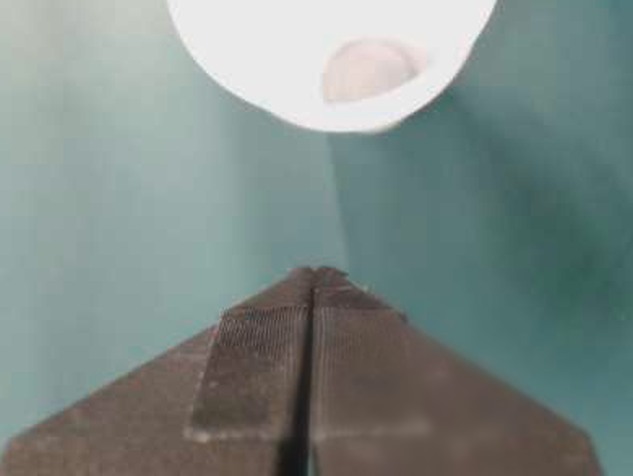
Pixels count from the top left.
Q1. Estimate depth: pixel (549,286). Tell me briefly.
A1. Pixel (549,286) sits about 297mm away.

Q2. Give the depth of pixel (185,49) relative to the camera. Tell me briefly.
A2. 326mm from the camera.

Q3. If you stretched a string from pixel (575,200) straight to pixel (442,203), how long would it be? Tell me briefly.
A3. The distance is about 38mm.

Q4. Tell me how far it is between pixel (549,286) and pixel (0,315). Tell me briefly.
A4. roughly 160mm

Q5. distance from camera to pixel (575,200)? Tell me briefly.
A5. It's 302mm away.

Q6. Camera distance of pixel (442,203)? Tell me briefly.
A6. About 306mm.

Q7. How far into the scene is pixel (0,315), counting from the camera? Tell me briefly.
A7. 313mm from the camera.

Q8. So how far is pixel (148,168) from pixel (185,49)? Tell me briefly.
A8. Somewhere around 39mm.

